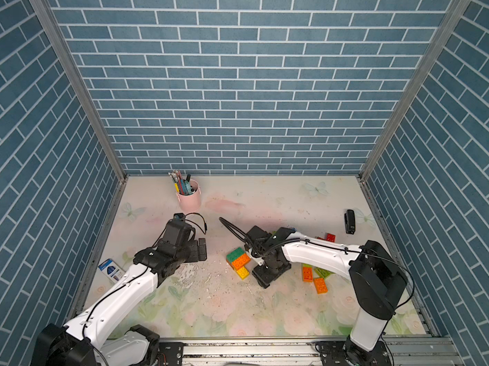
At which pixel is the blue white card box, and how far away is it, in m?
(104, 265), 0.923 m
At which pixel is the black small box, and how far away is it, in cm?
(348, 218), 104.4 cm
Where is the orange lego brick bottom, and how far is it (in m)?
(321, 287), 0.873 m
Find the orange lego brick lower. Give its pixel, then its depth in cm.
(307, 274), 90.8 cm
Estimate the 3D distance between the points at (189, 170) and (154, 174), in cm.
17.1
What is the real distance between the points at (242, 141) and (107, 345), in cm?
86.5
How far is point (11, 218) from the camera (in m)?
0.641
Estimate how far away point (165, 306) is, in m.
0.847
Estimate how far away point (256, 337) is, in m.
0.799
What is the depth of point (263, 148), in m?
1.150
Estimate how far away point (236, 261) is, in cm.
91.3
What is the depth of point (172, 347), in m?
0.762
